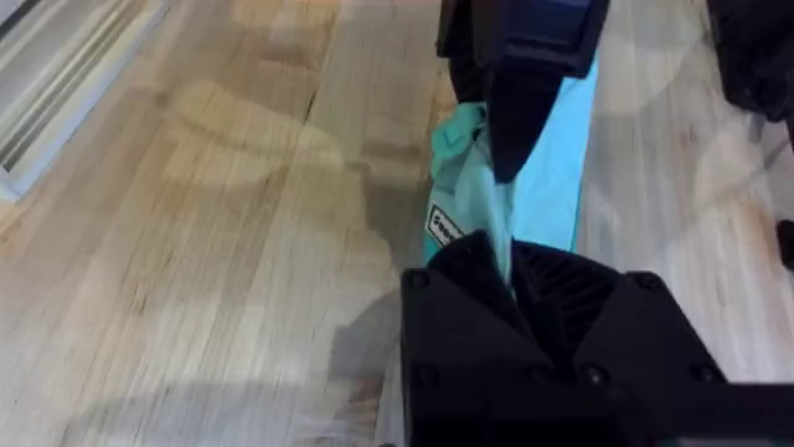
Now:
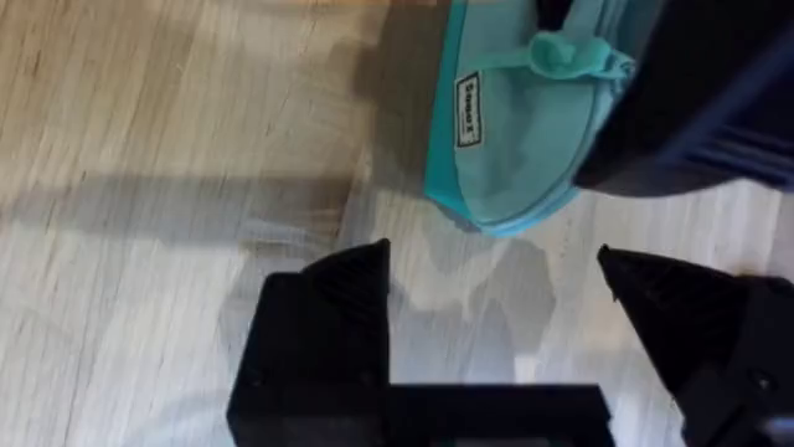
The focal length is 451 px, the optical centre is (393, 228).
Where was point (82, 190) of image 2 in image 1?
[165, 403]
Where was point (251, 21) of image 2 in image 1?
[299, 253]
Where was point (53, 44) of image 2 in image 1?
[156, 289]
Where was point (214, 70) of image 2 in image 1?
[271, 293]
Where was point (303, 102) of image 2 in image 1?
[340, 310]
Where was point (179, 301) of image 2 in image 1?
out of view
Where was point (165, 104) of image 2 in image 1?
[233, 325]
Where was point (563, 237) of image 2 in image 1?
hidden
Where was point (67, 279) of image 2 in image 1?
out of view
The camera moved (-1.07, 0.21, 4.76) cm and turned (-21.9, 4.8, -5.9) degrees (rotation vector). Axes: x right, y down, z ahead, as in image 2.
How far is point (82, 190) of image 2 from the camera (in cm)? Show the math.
Match in image 1: (165, 403)
Lens distortion: small
Corrected for the turn = (165, 403) rotated by (21.9, -4.8, 5.9) degrees = (123, 201)
Disparity in x = 123 - 82 = 41 px
Pixels from centre = 123 - 393 = -270 px
Depth = (focal length * move right - pixels from centre * move ahead) / disparity = (451 * (-1.07) - (-270) * 4.76) / 41 = (-482.57 - (-1285.2)) / 41 = 802.63 / 41 = 19.6 cm
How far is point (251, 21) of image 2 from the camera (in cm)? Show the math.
Match in image 1: (299, 253)
Lens distortion: small
Corrected for the turn = (299, 253) rotated by (21.9, -4.8, 5.9) degrees = (259, 61)
Disparity in y = 61 - 21 = 40 px
Pixels from centre = 61 - 228 = -167 px
Depth = (focal length * move down - pixels from centre * move ahead) / disparity = (451 * 0.21 - (-167) * 4.76) / 40 = (94.71 - (-794.92)) / 40 = 889.63 / 40 = 22.2 cm
